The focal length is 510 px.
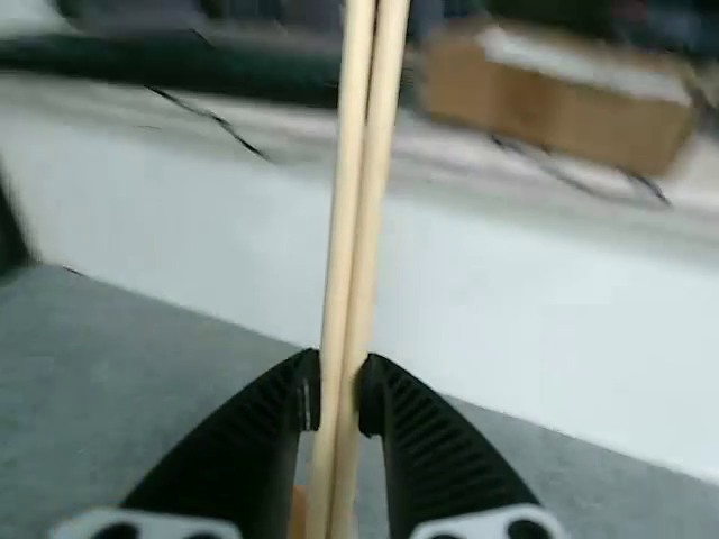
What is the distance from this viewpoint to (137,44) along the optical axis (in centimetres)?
47.2

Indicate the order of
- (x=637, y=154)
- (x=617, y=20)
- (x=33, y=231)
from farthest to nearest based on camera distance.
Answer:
(x=33, y=231) → (x=617, y=20) → (x=637, y=154)

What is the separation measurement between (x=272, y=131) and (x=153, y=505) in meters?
0.36

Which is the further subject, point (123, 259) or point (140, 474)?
point (123, 259)

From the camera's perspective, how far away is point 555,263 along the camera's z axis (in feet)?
1.33

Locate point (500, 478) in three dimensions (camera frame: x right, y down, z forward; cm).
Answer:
(2.1, 3.6, 8.6)

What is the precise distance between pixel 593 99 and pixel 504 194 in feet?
0.27

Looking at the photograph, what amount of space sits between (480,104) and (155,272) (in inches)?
16.86

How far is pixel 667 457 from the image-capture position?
464 mm

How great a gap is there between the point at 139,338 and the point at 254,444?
54.5 centimetres

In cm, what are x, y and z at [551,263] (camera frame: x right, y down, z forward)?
(14.1, -0.5, 40.5)

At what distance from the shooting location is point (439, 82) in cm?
35.2

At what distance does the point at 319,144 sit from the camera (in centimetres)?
39.5

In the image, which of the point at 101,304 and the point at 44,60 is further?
the point at 101,304

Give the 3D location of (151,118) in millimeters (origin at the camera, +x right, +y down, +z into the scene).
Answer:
(-194, -132, 443)

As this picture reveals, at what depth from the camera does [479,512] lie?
0.263 feet

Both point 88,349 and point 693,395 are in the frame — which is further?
point 88,349

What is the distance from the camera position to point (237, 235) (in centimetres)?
51.6

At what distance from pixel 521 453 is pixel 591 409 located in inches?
2.98

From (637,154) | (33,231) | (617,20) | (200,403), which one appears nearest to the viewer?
(637,154)

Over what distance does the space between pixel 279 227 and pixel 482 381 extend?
0.816ft

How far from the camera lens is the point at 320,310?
0.53 metres

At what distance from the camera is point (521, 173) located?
1.104ft
